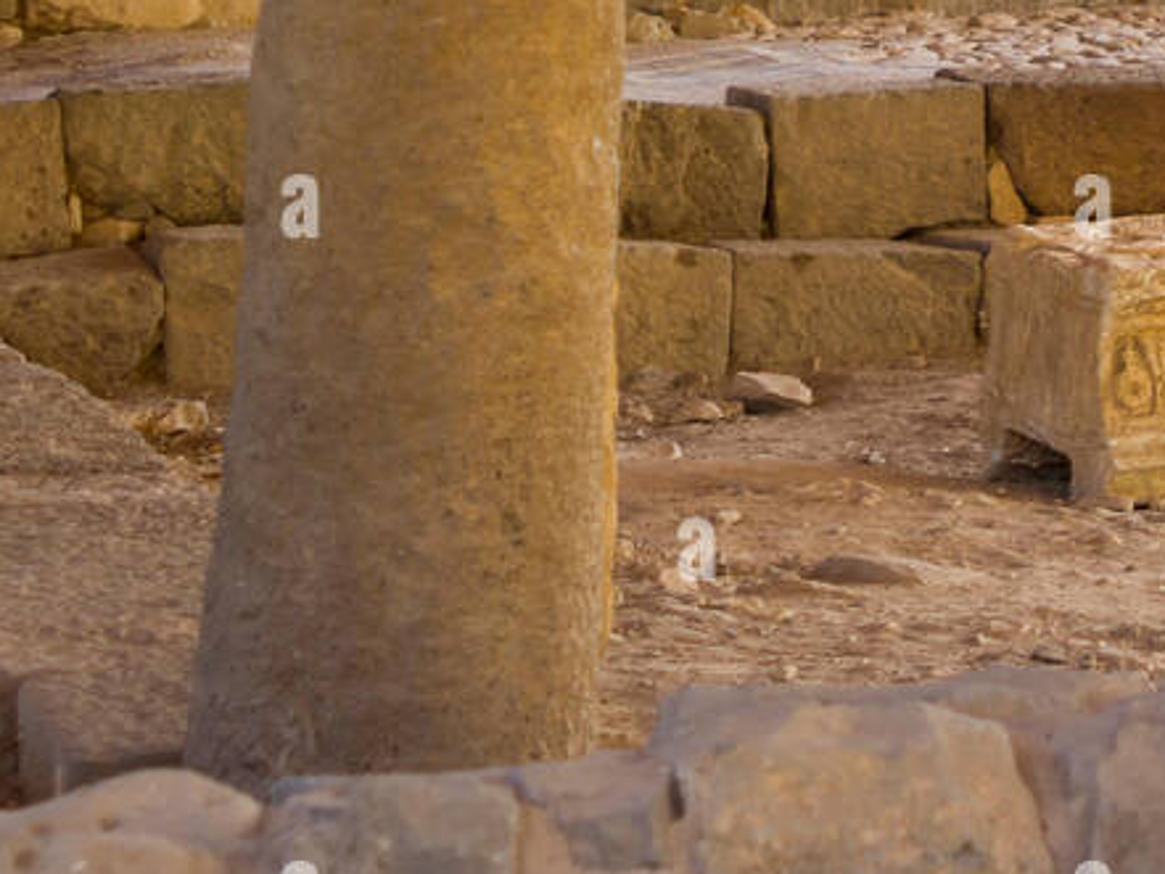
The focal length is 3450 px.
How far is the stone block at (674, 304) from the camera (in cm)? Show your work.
Opposite edges: (674, 243), (674, 376)
True size ~ 33.5 cm
Size in pixels = 376 - 243 = 133 px
Distance = focal length * true size / size in pixels = 3450 * 33.5 / 133 = 869.0 cm
